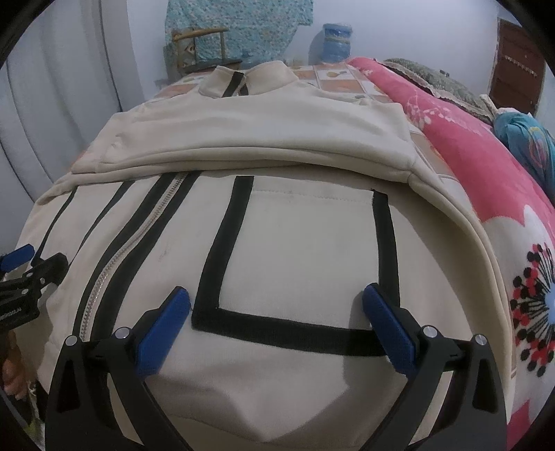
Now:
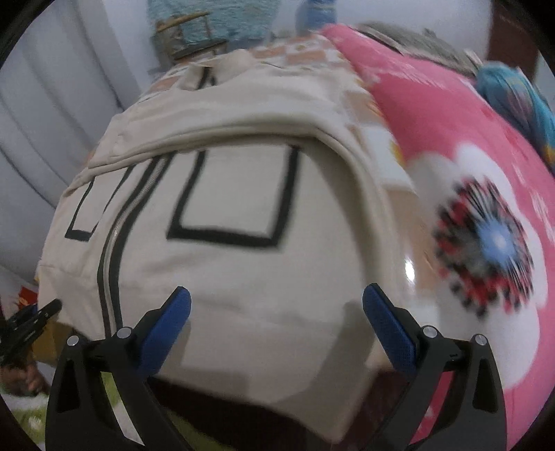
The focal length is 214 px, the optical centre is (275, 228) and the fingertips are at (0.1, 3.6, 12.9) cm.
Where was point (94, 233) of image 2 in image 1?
[73, 264]
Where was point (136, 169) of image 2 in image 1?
[136, 186]
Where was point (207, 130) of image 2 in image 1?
[249, 148]
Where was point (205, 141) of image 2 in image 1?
[244, 164]
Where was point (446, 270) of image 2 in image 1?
[518, 336]
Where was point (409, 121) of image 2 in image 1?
[476, 176]
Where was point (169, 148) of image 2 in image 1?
[189, 164]
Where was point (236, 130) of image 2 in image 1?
[297, 156]
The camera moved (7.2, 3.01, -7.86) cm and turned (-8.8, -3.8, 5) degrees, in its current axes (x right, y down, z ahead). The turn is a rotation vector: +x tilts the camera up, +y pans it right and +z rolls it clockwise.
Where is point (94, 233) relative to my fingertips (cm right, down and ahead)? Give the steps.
Same point in image 1: (73, 264)
Lens distortion: too large to triangulate
Depth by eye ≈ 20.3 cm
Right of the camera ≈ -23.4 cm
Down from the camera ≈ 0.6 cm
From the fingertips = (right, down, depth) − fingertips = (-23.4, 0.6, 20.3) − (0.1, 3.6, 12.9) = (-23.5, -3.0, 7.4) cm
Between the fingers? no
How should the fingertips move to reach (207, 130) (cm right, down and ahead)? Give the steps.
Same point in image 1: (249, 148)
Lens distortion: too large to triangulate
Depth by eye ≈ 23.8 cm
Right of the camera ≈ -8.5 cm
Down from the camera ≈ -12.3 cm
From the fingertips = (right, down, depth) − fingertips = (-8.5, -12.3, 23.8) − (0.1, 3.6, 12.9) = (-8.6, -15.9, 10.9) cm
Between the fingers? no
